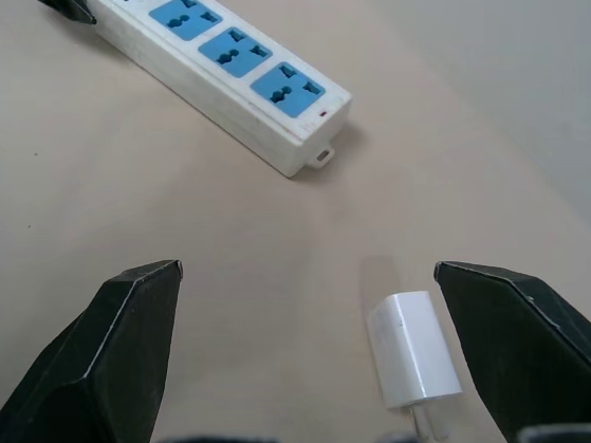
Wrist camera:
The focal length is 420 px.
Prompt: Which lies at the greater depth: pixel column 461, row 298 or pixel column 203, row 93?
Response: Between pixel column 461, row 298 and pixel column 203, row 93, the more distant from the lens is pixel column 203, row 93.

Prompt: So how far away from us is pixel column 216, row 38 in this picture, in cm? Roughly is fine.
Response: From where the picture was taken, pixel column 216, row 38 is about 26 cm away.

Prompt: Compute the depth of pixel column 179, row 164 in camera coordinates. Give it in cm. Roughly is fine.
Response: The distance from the camera to pixel column 179, row 164 is 24 cm.

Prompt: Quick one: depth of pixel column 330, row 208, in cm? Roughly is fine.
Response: The distance between the lens and pixel column 330, row 208 is 26 cm.

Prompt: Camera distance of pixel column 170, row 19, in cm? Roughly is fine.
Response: The distance from the camera to pixel column 170, row 19 is 26 cm.

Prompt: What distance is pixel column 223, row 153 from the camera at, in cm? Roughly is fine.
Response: Pixel column 223, row 153 sits 26 cm from the camera.

